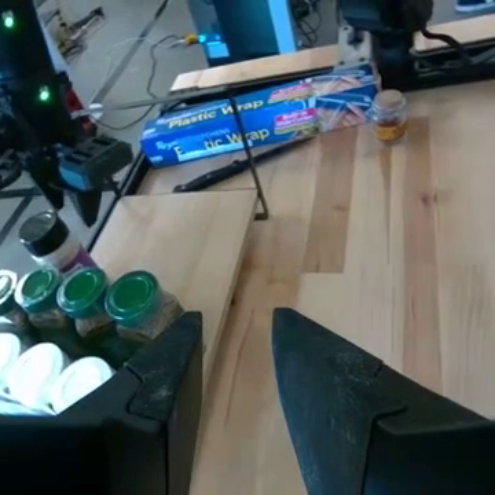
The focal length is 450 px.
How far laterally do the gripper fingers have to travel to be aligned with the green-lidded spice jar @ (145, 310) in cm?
left by 4.6cm
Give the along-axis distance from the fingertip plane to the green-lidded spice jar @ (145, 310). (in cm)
19.3cm
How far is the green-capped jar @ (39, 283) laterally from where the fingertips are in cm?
left by 14.2cm
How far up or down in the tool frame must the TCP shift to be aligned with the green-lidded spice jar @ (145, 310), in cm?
down by 9.6cm
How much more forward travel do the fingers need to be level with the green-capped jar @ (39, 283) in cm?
25.0cm
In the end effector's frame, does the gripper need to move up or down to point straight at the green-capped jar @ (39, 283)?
down
